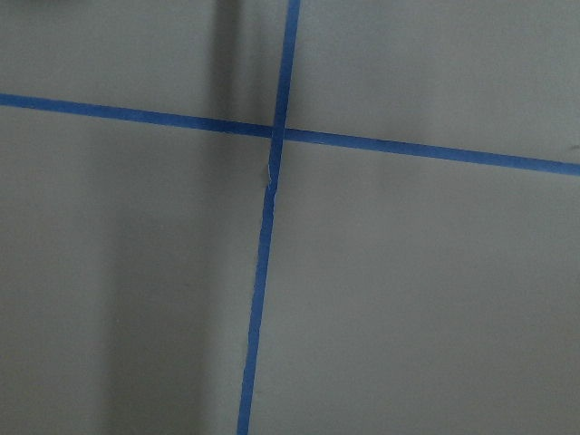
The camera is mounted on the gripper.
Can you estimate how far the point at (447, 265) is from the point at (14, 410) (mm)? -> 399 mm
please estimate depth for the point at (447, 265)
Answer in mm. -> 364 mm
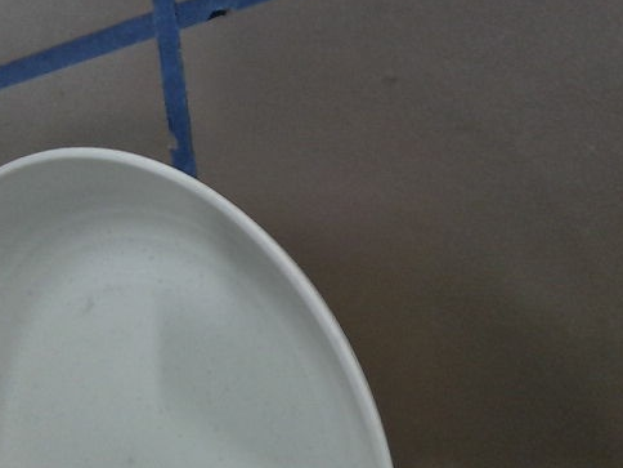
Can you estimate how far the point at (556, 350) is from the point at (438, 126) (mm)? -> 71 mm
please estimate depth for the point at (438, 49)
Answer in mm. -> 173 mm
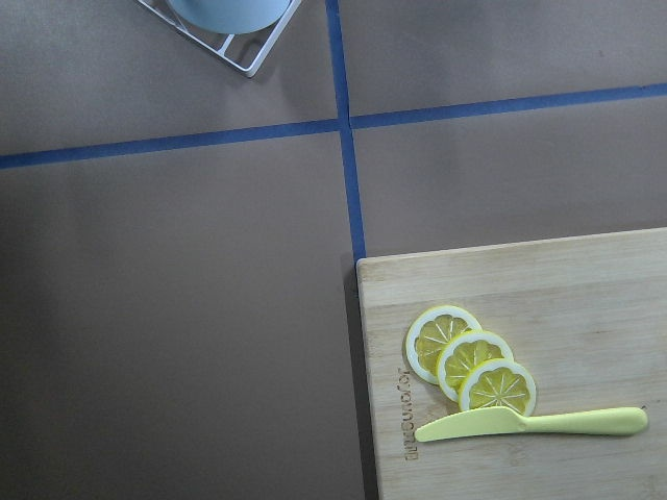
Can you estimate how far the point at (289, 339) is from the point at (540, 120) (mm)? -> 262 mm
please estimate depth for the point at (369, 92)
Answer in mm. -> 381 mm
